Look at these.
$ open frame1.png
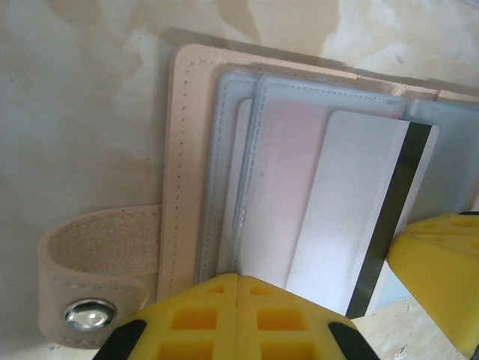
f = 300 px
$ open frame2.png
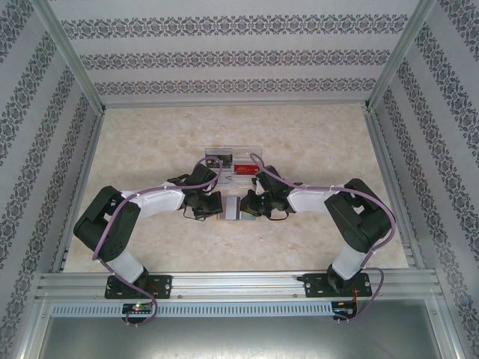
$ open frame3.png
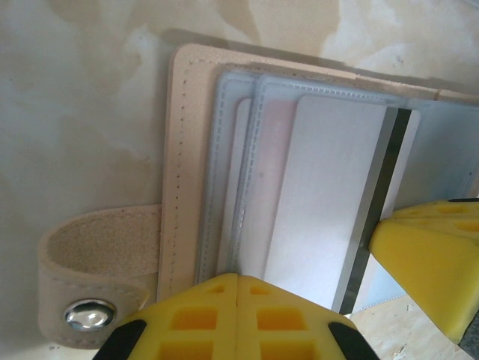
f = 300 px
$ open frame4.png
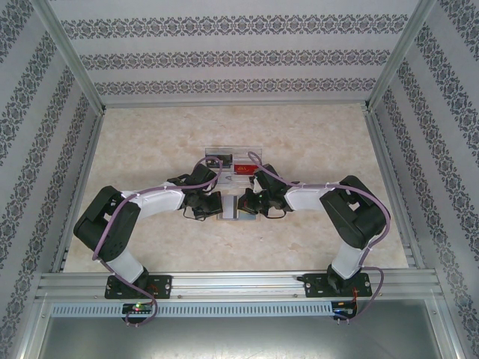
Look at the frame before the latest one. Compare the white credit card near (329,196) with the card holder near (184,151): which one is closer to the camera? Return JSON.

{"result": "card holder"}

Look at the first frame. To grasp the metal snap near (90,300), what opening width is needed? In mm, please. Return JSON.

{"result_mm": 11}

